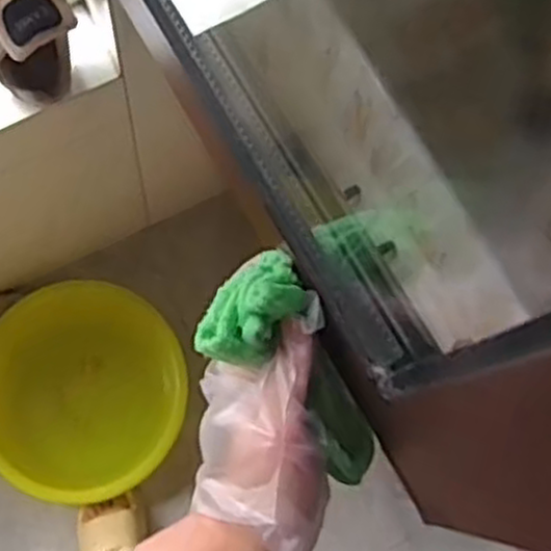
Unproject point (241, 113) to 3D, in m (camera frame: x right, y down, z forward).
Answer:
(-0.017, -0.081, 0.394)

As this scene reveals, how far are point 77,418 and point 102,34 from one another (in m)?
0.736

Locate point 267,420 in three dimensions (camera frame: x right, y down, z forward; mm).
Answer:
(-5, 64, 375)

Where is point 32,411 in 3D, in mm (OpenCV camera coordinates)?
(-417, 230, 1368)

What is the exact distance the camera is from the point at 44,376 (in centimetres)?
137.1

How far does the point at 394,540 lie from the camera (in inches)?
56.85

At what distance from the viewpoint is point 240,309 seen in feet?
1.213

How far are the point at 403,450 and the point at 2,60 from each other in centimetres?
56.4

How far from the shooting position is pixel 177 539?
0.386m

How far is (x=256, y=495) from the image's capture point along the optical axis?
1.222 feet

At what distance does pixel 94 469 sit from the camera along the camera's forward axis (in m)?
1.397

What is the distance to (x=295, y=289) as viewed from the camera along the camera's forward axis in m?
0.375

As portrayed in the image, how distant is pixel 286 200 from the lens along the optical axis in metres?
0.380

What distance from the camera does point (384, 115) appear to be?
0.680 meters
